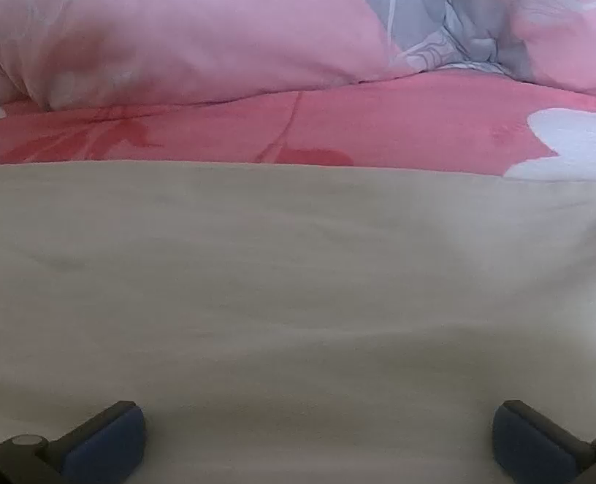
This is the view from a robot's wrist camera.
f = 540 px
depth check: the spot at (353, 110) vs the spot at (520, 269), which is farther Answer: The spot at (353, 110)
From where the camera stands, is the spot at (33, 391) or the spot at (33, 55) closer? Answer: The spot at (33, 391)
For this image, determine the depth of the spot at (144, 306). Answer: ~7.3 in
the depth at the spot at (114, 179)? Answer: ~10.8 in
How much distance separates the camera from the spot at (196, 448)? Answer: ~5.4 in
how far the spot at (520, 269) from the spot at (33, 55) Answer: ~14.4 in
